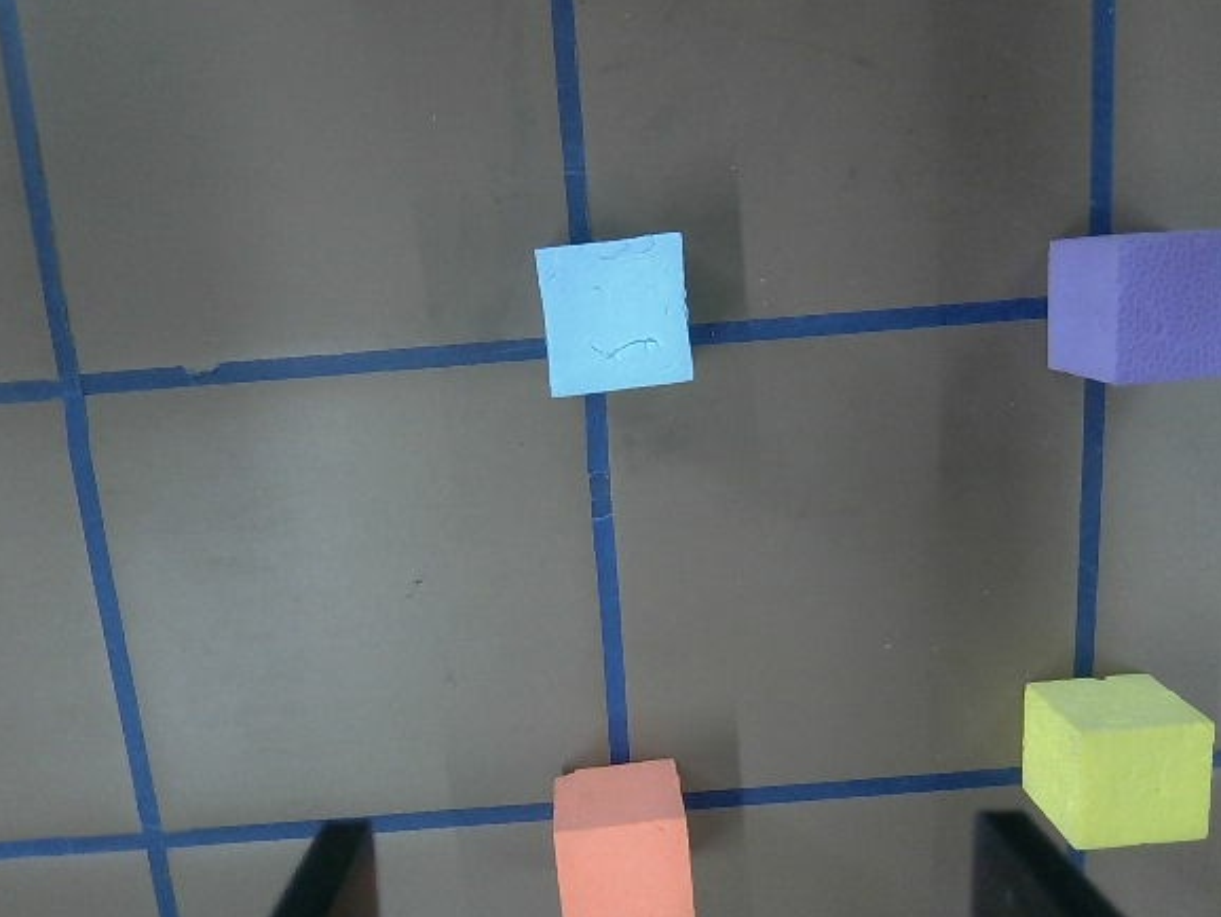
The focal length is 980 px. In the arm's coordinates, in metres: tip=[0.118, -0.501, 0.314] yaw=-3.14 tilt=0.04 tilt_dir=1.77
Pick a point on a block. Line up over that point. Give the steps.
Block: pixel (622, 841)
Spot straight below the gripper: (616, 504)
Error right in the image: about -0.001 m
Error up in the image: about -0.147 m
Image right, in the arm's axes = (cos(yaw), sin(yaw)) = (cos(-3.14), sin(-3.14)) = (-1.000, -0.002)
Image up, in the arm's axes = (-sin(yaw), cos(yaw)) = (0.002, -1.000)
Move = error right * image right + error up * image up = -0.001 * (-1.000, -0.002) + (-0.147) * (0.002, -1.000) = (0.001, 0.147) m
New position = tip + move = (0.118, -0.501) + (0.001, 0.147) = (0.119, -0.354) m
Distance to move = sqrt(0.001^2 + 0.147^2) = 0.147 m
Lined up before the move (within 0.02 m)? 0.147 >= 0.02, so no
